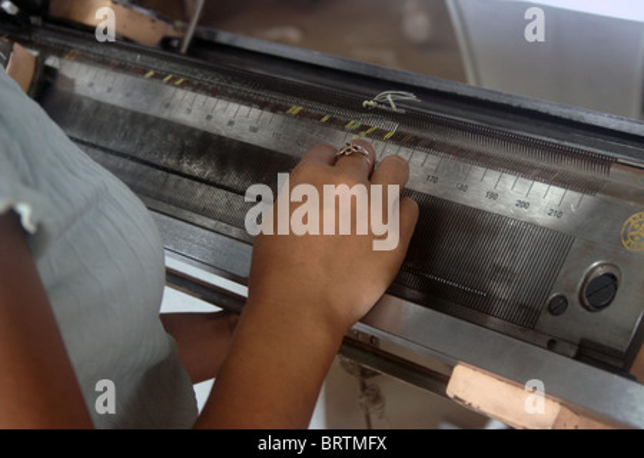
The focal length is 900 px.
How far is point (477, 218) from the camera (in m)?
0.544
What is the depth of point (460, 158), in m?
0.560
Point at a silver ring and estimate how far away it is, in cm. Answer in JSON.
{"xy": [352, 150], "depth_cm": 52.7}
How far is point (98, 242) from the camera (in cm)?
43.6
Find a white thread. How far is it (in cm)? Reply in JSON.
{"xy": [389, 99], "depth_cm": 62.0}
